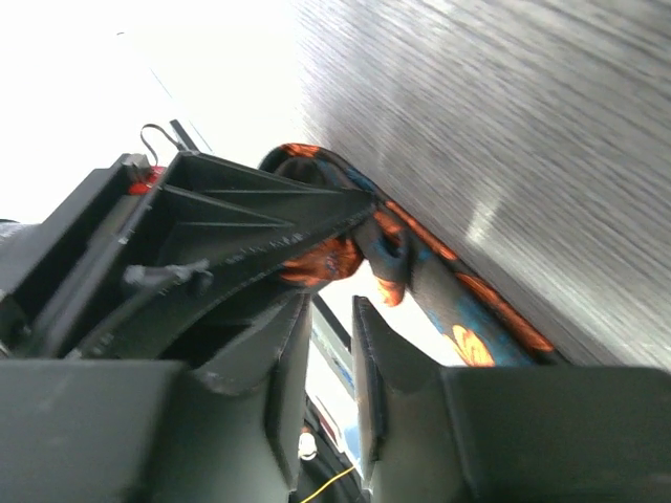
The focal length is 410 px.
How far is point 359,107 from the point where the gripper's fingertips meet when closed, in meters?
0.071

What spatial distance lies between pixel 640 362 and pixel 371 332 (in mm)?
66

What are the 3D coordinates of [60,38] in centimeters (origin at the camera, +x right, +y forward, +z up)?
(-40.7, 59.8, 31.3)

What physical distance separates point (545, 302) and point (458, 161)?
4.7cm

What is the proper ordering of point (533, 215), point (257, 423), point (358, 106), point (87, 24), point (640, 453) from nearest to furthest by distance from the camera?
1. point (640, 453)
2. point (257, 423)
3. point (533, 215)
4. point (358, 106)
5. point (87, 24)

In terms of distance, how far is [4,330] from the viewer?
94mm

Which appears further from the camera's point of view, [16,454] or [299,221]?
[299,221]

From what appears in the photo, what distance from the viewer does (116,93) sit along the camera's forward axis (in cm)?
69.6

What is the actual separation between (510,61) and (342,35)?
6.8 centimetres

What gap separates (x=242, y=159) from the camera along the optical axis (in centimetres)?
34.9

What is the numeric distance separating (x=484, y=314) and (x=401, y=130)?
6.6cm

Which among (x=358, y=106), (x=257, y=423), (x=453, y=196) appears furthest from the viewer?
(x=358, y=106)

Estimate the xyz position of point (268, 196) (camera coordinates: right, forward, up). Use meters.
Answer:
(-0.027, 0.164, 0.022)

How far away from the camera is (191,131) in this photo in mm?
508

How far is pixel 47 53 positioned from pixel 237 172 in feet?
2.109

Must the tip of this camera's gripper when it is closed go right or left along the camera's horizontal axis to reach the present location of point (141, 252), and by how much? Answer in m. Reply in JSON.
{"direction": "left", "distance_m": 0.060}

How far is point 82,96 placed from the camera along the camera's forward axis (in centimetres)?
67.4

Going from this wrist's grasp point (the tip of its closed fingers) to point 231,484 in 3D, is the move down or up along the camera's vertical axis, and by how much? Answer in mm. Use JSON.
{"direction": "down", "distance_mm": 19}

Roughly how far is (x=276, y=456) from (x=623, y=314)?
0.087m

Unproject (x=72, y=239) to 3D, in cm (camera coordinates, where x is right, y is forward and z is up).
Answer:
(-7.9, 12.2, 0.3)

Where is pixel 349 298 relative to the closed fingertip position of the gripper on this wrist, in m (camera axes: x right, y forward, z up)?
(0.011, 0.134, -0.015)

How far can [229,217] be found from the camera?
15.3 cm

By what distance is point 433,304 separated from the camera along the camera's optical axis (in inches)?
6.22

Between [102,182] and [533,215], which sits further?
[102,182]

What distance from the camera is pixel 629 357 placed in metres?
0.101

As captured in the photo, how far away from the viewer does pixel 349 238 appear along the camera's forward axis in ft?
0.574

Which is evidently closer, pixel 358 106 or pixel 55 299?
pixel 55 299
